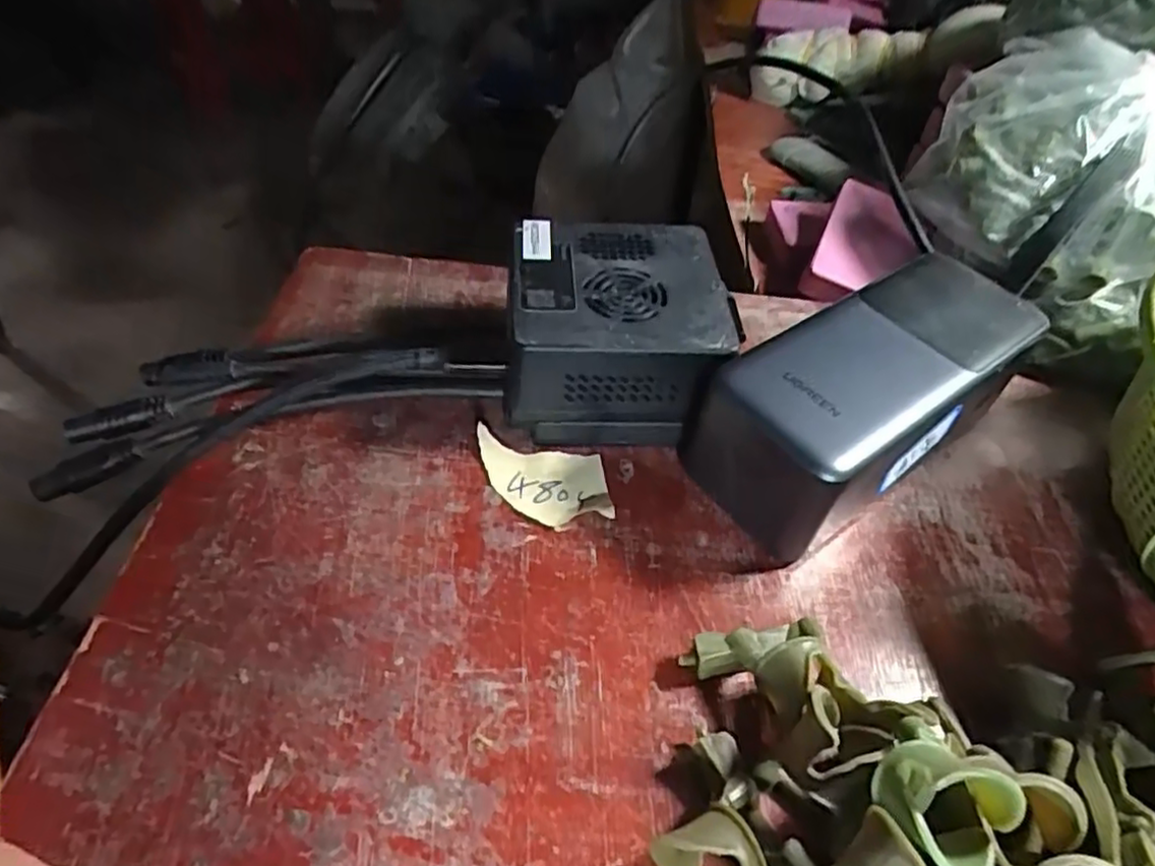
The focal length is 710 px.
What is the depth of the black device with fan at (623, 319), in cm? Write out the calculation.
Edge pixels: (508, 332), (741, 332)
Actual size ≈ 8.8 cm
Size in pixels = 741 − 508 = 233 px
Distance = focal length × actual size ÷ size in pixels = 710 × 8.8 ÷ 233 = 26.8 cm
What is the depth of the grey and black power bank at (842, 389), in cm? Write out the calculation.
Edge pixels: (712, 500), (996, 284)
Actual size ≈ 12.8 cm
Size in pixels = √((996 − 712)² + (500 − 284)²) = 357 px
Distance = focal length × actual size ÷ size in pixels = 710 × 12.8 ÷ 357 = 25.5 cm
